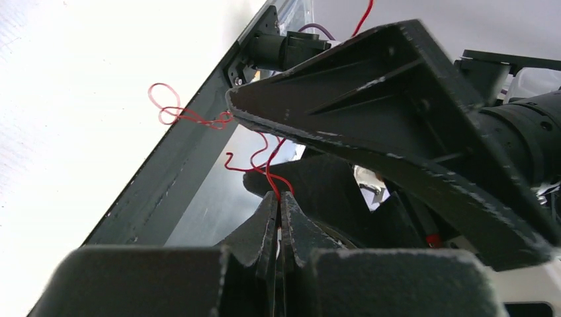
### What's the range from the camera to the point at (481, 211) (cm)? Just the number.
9.2

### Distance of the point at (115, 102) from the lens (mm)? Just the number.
294

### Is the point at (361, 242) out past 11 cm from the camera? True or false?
True

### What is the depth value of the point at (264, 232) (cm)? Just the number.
8.9

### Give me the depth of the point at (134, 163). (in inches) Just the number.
13.3

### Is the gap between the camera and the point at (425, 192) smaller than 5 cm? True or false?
False

